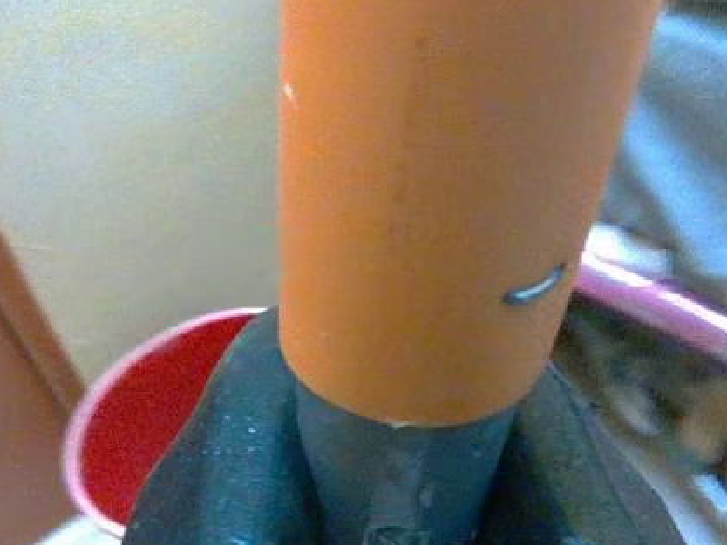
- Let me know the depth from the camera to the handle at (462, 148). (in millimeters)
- 56 mm
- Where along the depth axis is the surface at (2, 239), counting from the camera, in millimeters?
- 669 mm
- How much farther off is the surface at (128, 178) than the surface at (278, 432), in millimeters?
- 705 mm
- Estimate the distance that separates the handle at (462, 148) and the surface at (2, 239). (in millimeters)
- 711 mm
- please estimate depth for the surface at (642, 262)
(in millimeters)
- 695 mm
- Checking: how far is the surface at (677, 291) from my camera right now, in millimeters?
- 679 mm
